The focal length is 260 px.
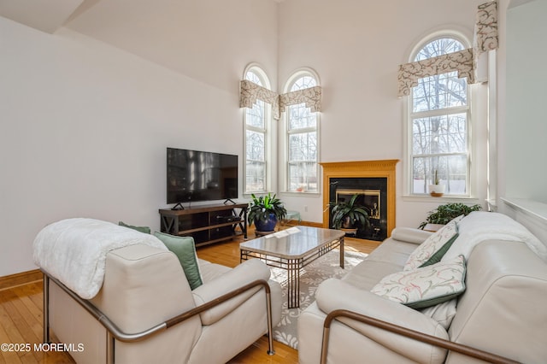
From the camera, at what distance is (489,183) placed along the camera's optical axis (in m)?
3.48

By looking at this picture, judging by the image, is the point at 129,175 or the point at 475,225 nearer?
the point at 475,225

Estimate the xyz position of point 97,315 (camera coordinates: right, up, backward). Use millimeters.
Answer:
(-743, -566, -1090)

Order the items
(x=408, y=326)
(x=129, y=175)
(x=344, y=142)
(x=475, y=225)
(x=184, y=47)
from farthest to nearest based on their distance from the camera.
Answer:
(x=344, y=142)
(x=184, y=47)
(x=129, y=175)
(x=475, y=225)
(x=408, y=326)

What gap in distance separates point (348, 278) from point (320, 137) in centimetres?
409

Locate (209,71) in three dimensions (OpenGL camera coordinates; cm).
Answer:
(-113, 197, -458)

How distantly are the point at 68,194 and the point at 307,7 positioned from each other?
571 cm

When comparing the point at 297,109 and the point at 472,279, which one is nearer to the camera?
the point at 472,279

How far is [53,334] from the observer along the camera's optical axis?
1.80m

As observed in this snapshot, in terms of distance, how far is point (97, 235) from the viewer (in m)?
1.16

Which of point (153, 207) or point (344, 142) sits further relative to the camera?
point (344, 142)

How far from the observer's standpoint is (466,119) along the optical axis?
4137mm

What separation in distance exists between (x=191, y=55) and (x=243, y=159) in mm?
2055

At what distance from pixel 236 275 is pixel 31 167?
2.73m

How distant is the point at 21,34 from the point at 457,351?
418 cm

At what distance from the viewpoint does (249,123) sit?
5.51 m

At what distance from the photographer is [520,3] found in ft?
7.06

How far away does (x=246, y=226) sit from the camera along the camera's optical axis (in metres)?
4.76

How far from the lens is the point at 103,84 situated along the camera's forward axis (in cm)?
325

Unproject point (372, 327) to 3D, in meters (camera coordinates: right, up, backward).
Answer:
(0.39, -0.58, -1.02)

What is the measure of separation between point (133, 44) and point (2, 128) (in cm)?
183

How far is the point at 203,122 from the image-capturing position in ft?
14.8

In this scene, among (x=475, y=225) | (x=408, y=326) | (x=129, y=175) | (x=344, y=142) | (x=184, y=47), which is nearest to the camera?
(x=408, y=326)
